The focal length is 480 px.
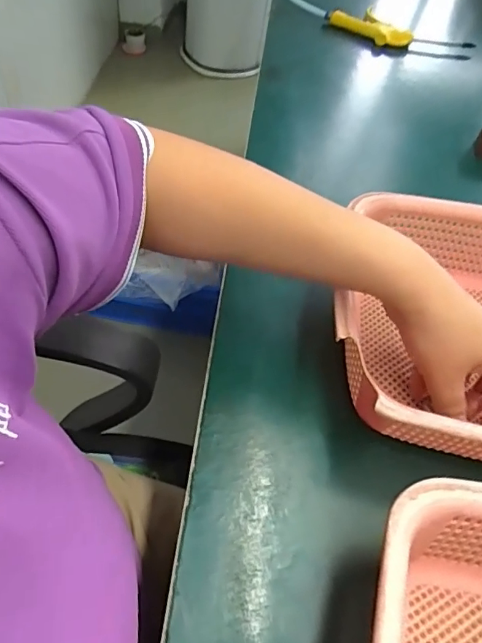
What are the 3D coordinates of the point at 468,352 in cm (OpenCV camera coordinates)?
(13.6, 1.7, 31.1)

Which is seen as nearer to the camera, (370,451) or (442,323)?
(442,323)

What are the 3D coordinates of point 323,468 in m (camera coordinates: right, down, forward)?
(0.056, 0.101, 0.357)

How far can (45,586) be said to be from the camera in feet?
0.68

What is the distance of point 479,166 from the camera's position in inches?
23.67

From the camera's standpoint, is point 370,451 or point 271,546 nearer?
point 271,546

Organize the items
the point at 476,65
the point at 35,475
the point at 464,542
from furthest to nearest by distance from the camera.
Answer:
the point at 476,65 → the point at 464,542 → the point at 35,475

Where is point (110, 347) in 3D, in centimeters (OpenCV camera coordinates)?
(-13.3, 2.5, 48.5)

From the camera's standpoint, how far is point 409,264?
291 millimetres

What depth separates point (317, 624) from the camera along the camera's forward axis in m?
0.30

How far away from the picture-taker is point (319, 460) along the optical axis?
1.181ft

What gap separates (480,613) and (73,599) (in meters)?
0.23

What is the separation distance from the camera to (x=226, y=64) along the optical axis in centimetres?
193.7

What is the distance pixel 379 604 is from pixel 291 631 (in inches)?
2.91

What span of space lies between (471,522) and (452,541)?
0.02m

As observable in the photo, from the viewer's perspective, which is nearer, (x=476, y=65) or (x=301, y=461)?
(x=301, y=461)

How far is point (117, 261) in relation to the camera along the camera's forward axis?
0.27m

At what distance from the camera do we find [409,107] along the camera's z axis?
135.5 cm

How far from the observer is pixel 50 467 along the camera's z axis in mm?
221

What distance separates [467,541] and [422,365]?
101 mm

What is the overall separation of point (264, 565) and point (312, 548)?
0.03m

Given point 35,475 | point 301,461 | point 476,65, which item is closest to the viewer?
point 35,475

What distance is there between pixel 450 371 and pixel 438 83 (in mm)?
1220
